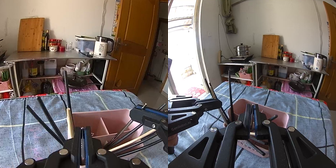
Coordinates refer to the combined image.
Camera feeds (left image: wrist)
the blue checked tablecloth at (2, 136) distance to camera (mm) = 246
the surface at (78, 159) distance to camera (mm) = 67
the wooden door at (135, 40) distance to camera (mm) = 1367
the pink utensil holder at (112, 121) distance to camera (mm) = 233
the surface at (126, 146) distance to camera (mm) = 150
